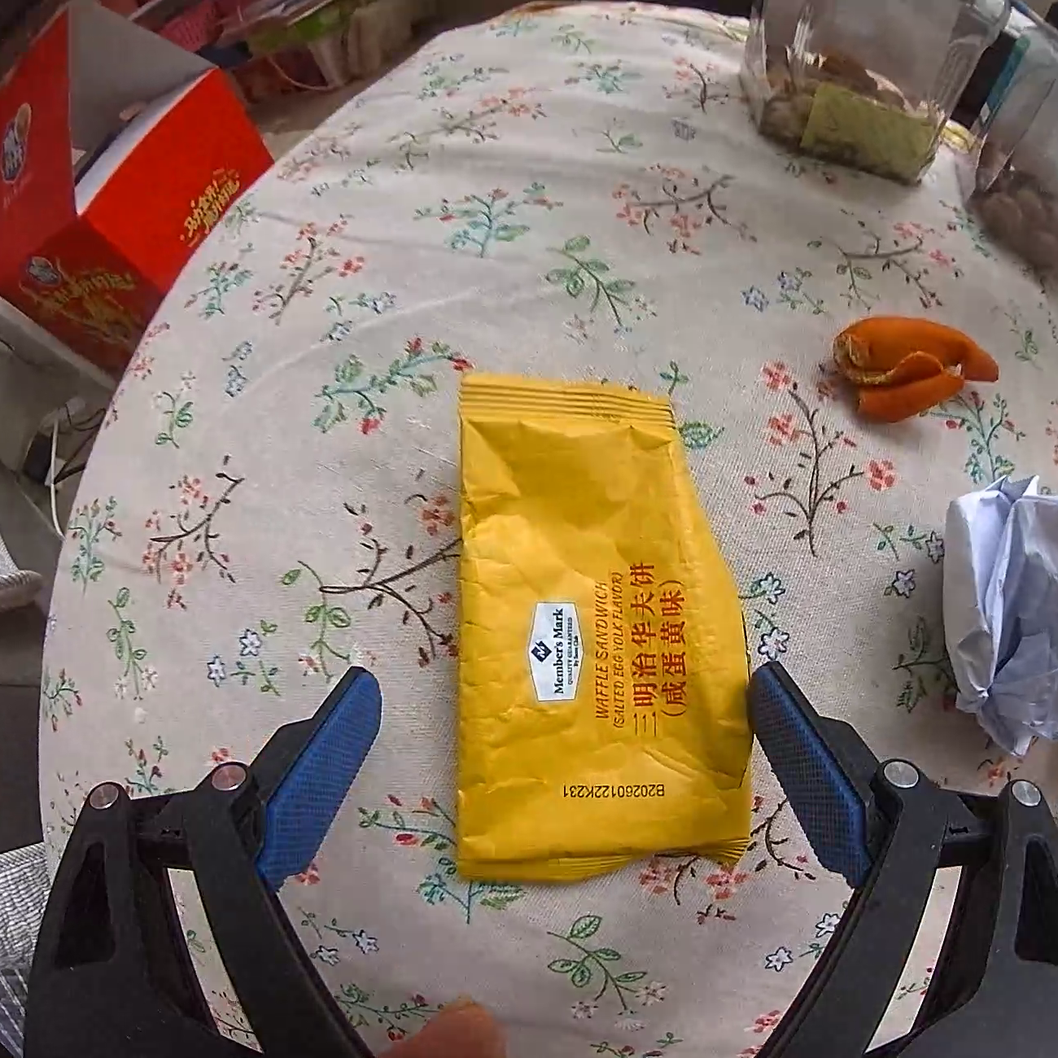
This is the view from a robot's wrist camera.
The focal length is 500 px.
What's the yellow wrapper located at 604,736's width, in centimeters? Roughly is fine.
7
